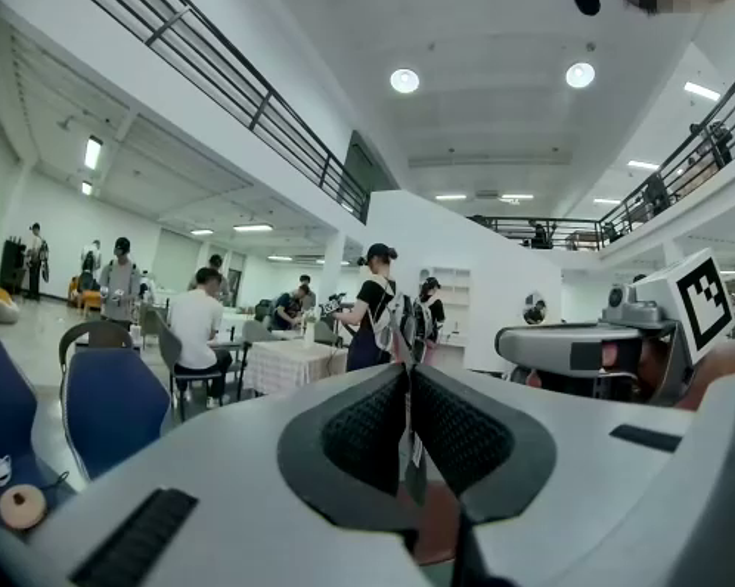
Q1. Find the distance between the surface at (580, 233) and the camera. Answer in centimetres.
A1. 452.5cm.

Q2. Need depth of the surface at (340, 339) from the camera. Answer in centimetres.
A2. 328.6cm.

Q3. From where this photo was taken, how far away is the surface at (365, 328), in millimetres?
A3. 1710mm.

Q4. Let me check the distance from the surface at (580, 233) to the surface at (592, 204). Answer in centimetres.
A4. 238.5cm.

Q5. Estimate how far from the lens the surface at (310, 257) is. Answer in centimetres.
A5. 779.9cm.

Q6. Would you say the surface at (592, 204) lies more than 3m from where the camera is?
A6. Yes.

